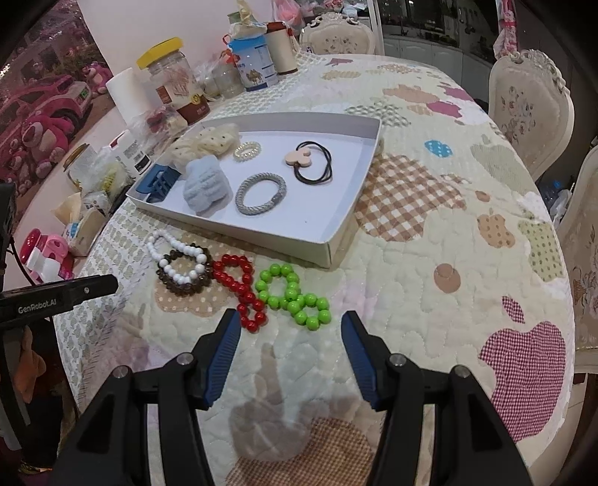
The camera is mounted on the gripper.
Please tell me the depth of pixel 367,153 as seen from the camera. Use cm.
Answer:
24.8 centimeters
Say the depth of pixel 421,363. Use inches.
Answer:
5.0 inches
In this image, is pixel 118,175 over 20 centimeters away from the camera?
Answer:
yep
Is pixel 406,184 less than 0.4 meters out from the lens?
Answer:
yep
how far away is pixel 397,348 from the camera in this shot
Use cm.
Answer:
13.7 centimeters
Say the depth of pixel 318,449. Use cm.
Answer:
11.1 centimeters
